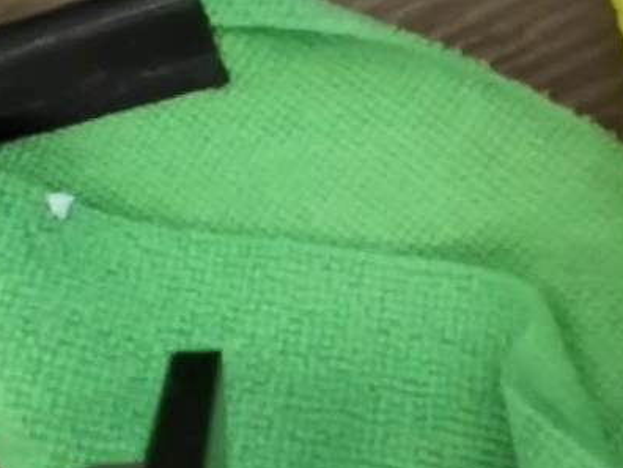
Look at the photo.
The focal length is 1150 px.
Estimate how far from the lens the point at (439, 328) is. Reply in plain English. Somewhere near 0.205 m.
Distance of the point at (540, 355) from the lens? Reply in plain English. Roughly 0.199 m.
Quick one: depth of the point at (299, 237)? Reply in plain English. Estimated at 0.210 m.
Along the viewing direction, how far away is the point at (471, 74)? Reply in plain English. Around 0.195 m.
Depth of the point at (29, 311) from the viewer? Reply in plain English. 0.212 m, roughly.
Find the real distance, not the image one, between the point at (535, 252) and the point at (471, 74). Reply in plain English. Just about 0.033 m.
